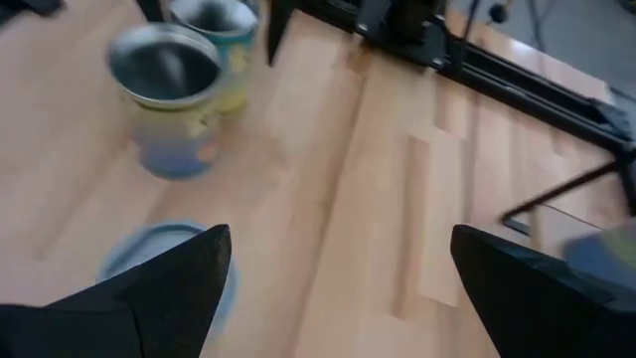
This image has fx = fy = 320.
**Planning a pinch grasp on the can at [164, 60]: how wide is it?**
Around 60 mm.

**So how far away from us is the can at [164, 60] in this picture?**
Around 207 mm.

**Actual length of the can at [164, 60], please.**
Around 113 mm.

